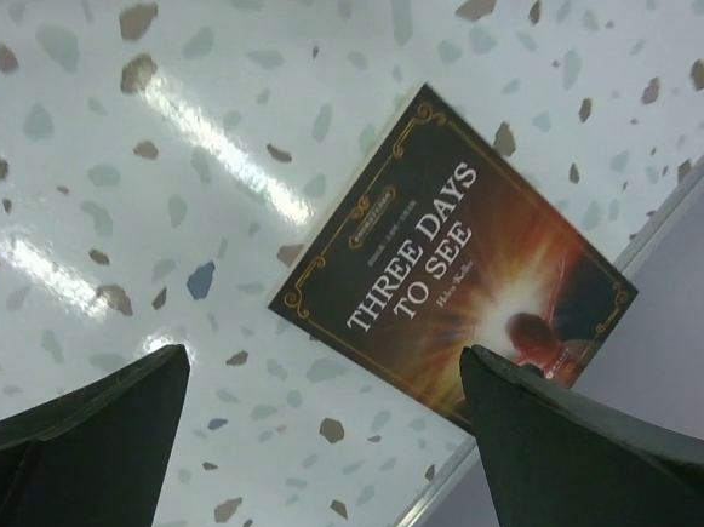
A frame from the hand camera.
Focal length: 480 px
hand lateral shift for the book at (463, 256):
right: 83 millimeters
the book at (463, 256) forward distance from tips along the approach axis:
118 millimeters
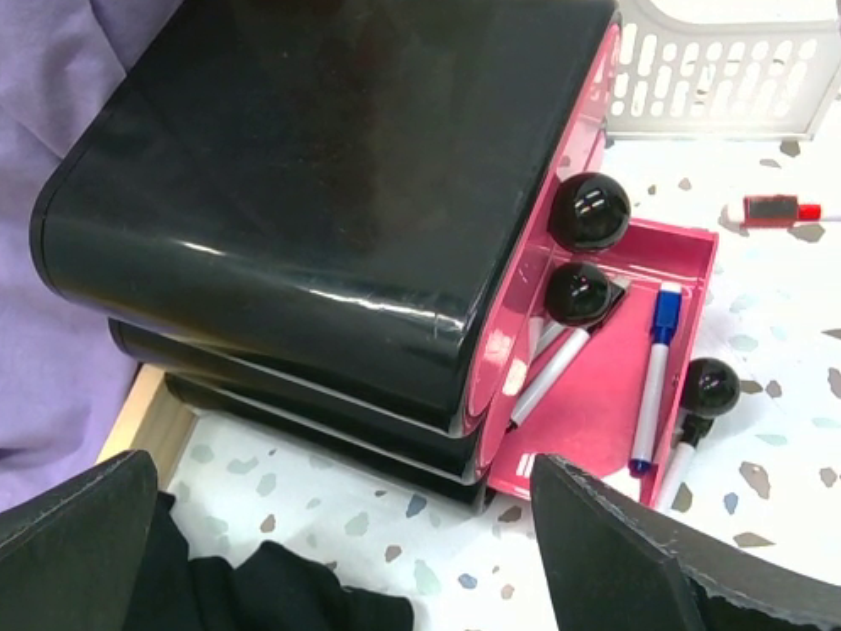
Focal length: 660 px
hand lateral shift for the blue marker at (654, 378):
right: 153 millimeters
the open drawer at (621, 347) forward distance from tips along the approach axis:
167 millimeters
